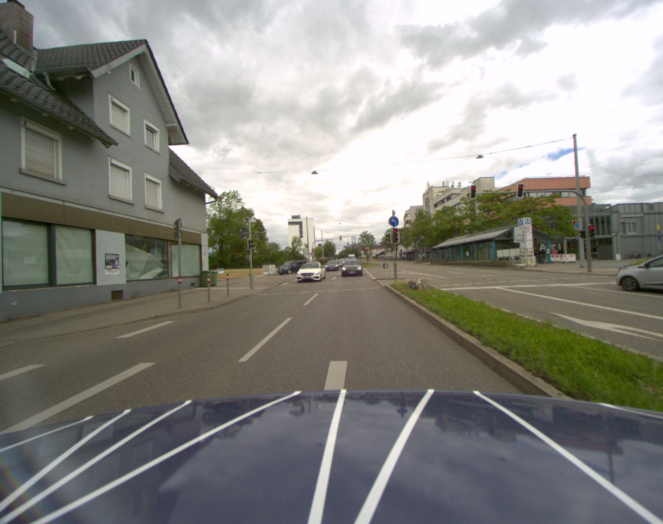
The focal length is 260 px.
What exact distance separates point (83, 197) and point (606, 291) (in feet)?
68.3

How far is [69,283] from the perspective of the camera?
374 inches

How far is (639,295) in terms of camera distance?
8964 millimetres

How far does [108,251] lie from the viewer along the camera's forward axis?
1080 centimetres

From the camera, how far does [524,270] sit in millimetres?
21997

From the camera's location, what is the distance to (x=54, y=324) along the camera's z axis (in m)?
7.97

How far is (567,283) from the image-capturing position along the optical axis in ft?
41.9

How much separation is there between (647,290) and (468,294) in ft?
19.0

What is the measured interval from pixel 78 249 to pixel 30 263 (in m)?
1.45

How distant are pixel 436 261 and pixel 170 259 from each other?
41.6 m

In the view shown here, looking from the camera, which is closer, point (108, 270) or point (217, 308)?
point (217, 308)

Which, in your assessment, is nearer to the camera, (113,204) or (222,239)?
(113,204)

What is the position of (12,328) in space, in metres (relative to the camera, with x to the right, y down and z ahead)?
(-8.70, 1.82, 7.60)

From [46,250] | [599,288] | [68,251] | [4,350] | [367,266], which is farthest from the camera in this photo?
[367,266]

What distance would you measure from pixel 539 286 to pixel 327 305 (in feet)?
34.4

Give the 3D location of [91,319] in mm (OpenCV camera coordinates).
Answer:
(-7353, 1774, 8384)

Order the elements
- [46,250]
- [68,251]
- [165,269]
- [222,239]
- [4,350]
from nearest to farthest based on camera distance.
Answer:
[4,350] < [46,250] < [68,251] < [165,269] < [222,239]

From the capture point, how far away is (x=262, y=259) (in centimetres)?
5896

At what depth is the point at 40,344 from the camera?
6.22 metres

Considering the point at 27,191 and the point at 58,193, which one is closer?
the point at 27,191

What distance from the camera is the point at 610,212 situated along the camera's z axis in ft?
121

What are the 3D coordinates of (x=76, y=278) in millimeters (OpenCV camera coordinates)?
(-9049, 590, 9737)

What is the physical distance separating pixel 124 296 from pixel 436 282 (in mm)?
15623
